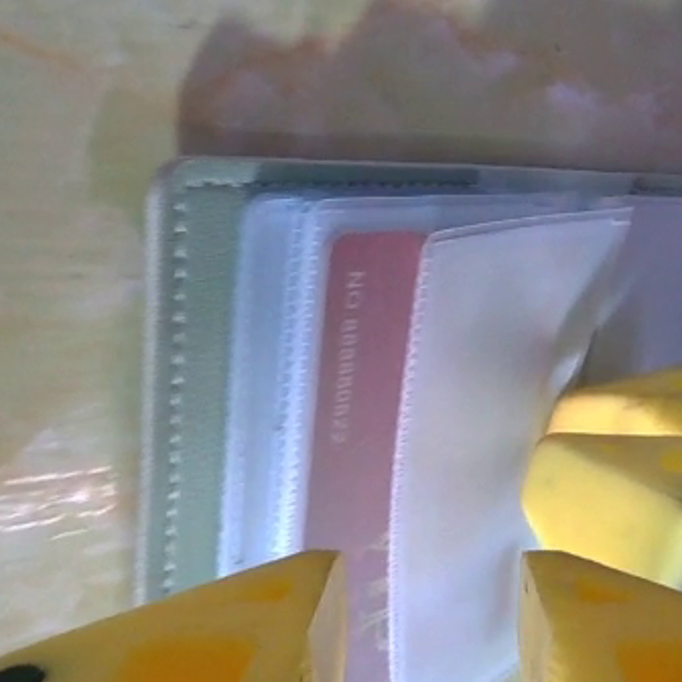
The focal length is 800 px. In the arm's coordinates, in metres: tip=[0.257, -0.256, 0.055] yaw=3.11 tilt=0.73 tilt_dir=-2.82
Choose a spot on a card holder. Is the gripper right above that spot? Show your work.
Card holder: pixel (189, 374)
Going straight down, the gripper lands at: (291, 442)
Gap right in the image ≈ -0.013 m
Gap up in the image ≈ 0.014 m
Image right, in the arm's axes = (cos(yaw), sin(yaw)) = (cos(3.11), sin(3.11)) = (-1.000, 0.032)
Image up, in the arm's axes = (-sin(yaw), cos(yaw)) = (-0.032, -1.000)
Move = gap right × image right + gap up × image up = -0.013 × (-1.000, 0.032) + 0.014 × (-0.032, -1.000) = (0.013, -0.014) m
Target = tip + move = (0.257, -0.256) + (0.013, -0.014) = (0.270, -0.270) m
Distance to move = √(0.013² + (-0.014)²) = 0.019 m
Lined up (within 0.02 m)? 0.019 < 0.02, so yes
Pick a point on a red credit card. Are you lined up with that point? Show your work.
Red credit card: pixel (362, 354)
Going straight down, the gripper lands at: (291, 442)
Gap right in the image ≈ 0.013 m
Gap up in the image ≈ 0.012 m
Image right, in the arm's axes = (cos(yaw), sin(yaw)) = (cos(3.11), sin(3.11)) = (-1.000, 0.032)
Image up, in the arm's axes = (-sin(yaw), cos(yaw)) = (-0.032, -1.000)
Move = gap right × image right + gap up × image up = 0.013 × (-1.000, 0.032) + 0.012 × (-0.032, -1.000) = (-0.013, -0.012) m
Target = tip + move = (0.257, -0.256) + (-0.013, -0.012) = (0.244, -0.268) m
Distance to move = √((-0.013)² + (-0.012)²) = 0.018 m
Lined up (within 0.02 m)? 0.018 < 0.02, so yes
